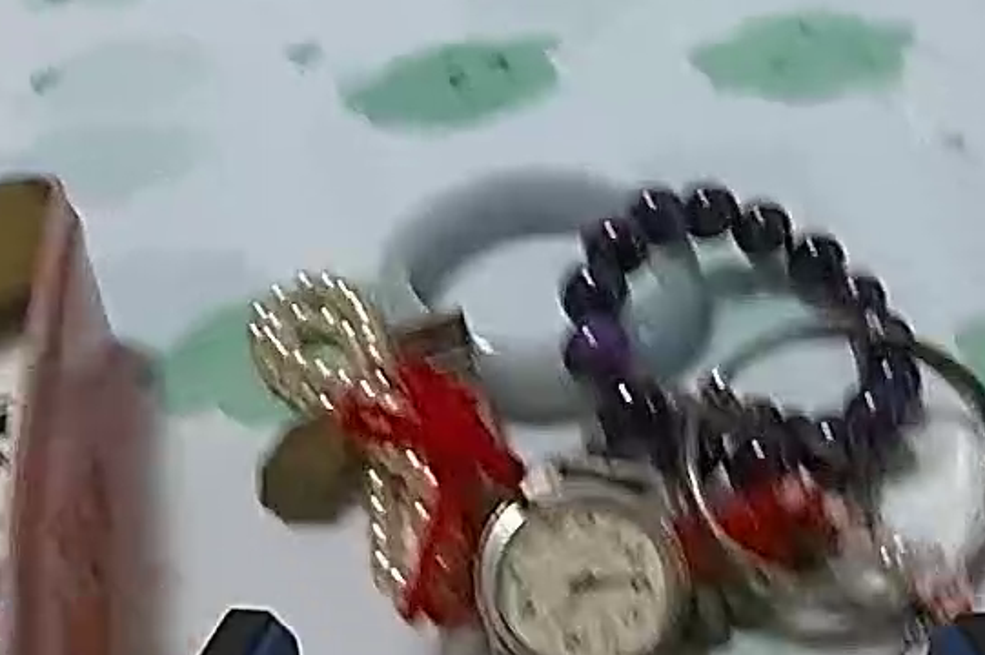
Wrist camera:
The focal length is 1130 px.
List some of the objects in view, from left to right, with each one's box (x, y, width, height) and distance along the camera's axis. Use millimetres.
pale gray bangle: [379, 169, 335, 253]; 244 mm
purple bead bracelet: [561, 184, 360, 302]; 208 mm

